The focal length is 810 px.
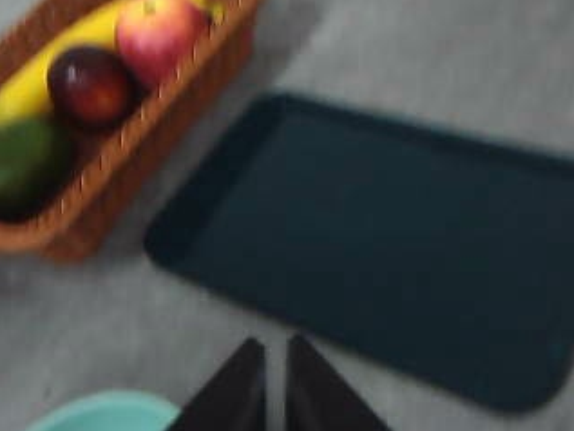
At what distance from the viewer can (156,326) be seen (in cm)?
48.7

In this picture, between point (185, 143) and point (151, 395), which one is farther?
point (185, 143)

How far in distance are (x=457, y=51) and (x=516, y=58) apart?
0.043m

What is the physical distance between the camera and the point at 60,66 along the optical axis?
573 mm

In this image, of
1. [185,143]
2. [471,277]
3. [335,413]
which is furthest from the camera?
[185,143]

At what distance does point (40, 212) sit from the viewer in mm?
562

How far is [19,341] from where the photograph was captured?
0.508 m

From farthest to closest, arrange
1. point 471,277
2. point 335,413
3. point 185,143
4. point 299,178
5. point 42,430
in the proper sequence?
point 185,143
point 299,178
point 471,277
point 42,430
point 335,413

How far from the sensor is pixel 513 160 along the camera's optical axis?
489 mm

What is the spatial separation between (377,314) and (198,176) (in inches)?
6.75

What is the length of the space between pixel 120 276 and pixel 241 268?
3.30 inches

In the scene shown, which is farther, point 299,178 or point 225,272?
point 299,178

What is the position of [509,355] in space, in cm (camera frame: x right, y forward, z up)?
(11.0, 41.1, -6.9)

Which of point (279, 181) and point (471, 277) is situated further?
point (279, 181)

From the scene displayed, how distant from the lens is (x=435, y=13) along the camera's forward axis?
0.607m

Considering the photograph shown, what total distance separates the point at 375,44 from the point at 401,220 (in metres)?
0.175

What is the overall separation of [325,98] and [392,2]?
113 mm

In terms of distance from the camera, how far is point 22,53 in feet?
2.132

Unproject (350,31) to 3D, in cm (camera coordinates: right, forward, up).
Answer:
(4.9, 61.9, 14.1)

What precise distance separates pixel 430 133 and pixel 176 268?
7.17 inches

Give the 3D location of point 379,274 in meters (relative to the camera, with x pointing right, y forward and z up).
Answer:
(0.052, 0.463, -0.033)

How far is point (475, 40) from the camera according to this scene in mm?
575

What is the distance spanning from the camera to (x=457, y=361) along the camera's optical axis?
0.416 meters
